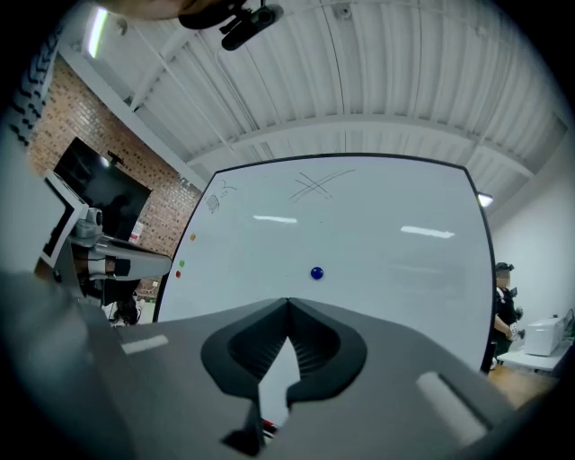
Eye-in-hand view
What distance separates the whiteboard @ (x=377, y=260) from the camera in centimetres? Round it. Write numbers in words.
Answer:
twenty-eight centimetres
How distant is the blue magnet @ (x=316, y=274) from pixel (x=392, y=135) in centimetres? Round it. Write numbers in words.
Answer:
two hundred fourteen centimetres
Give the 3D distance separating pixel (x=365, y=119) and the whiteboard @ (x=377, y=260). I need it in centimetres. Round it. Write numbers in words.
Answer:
one hundred seventy centimetres
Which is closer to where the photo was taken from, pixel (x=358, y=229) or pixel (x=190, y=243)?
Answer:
pixel (x=358, y=229)
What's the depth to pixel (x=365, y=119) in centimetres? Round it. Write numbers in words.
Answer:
one hundred sixteen centimetres
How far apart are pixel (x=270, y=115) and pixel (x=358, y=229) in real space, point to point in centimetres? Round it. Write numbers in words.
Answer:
one hundred ninety-seven centimetres
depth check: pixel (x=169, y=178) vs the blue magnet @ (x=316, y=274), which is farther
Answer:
pixel (x=169, y=178)
